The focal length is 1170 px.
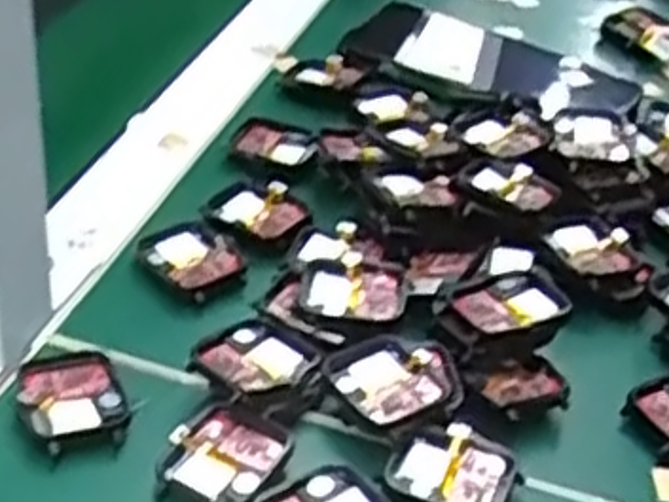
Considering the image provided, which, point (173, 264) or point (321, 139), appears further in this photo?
point (321, 139)

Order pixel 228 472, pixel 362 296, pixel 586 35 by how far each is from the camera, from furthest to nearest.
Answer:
pixel 586 35, pixel 362 296, pixel 228 472

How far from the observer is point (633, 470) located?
434 mm

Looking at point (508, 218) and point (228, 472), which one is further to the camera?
point (508, 218)

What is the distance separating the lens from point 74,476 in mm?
403

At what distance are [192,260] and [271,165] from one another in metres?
0.09

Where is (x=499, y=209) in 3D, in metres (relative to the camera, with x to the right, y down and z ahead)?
(0.072, -0.018, 0.520)

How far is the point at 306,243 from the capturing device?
52.3cm

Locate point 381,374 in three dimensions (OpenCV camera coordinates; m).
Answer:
(0.018, 0.046, 0.437)

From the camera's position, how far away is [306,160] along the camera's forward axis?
564 mm

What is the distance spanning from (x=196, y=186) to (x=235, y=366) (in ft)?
0.46

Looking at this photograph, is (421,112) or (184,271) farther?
(421,112)

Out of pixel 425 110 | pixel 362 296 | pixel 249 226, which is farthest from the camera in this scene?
pixel 425 110

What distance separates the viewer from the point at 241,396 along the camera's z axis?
0.42 meters

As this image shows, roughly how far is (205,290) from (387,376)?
9.4cm

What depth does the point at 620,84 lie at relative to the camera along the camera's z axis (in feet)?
2.25

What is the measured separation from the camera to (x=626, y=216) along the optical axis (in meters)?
0.54

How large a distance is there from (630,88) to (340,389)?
32.6cm

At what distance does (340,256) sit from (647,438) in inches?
5.76

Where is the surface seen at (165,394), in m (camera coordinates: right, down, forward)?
(-0.063, 0.053, 0.431)

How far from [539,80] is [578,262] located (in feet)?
0.87

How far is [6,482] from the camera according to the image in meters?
0.40

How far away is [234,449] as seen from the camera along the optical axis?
41.0cm
